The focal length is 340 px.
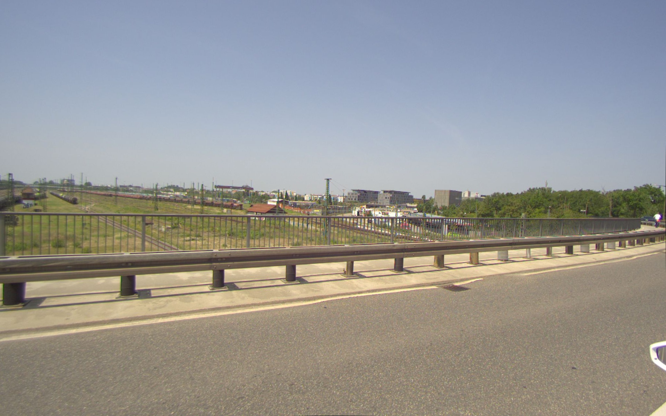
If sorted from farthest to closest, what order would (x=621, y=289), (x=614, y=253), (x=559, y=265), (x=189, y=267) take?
(x=614, y=253) → (x=559, y=265) → (x=621, y=289) → (x=189, y=267)

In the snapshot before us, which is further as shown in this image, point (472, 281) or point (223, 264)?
point (472, 281)

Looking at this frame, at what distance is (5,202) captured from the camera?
5158cm

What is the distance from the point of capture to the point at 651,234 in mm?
19102

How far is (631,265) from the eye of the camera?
1021 centimetres

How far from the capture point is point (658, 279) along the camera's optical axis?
26.1ft

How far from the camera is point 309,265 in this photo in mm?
7572

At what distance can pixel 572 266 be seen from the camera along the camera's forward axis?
9.51m

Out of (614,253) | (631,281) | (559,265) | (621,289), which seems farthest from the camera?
(614,253)

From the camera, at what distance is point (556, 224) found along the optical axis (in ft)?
58.1

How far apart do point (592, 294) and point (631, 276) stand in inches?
113

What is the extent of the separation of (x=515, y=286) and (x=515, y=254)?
3.91 m

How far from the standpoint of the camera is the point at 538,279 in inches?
304

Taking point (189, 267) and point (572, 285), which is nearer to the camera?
point (189, 267)

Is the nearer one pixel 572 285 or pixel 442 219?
pixel 572 285

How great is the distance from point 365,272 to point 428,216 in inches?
221

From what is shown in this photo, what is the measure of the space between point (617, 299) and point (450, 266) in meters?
3.20

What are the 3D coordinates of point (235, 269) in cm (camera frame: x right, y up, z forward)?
(-204, -115, 694)

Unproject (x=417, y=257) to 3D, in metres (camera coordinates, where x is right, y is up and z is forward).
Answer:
(2.24, -1.23, 9.37)

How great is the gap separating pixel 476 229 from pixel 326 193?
64.7 metres

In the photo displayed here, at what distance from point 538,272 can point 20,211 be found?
11422 mm

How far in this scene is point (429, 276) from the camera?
7.41 m

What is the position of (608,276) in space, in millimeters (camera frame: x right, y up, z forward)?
(6657, -1543, 8325)
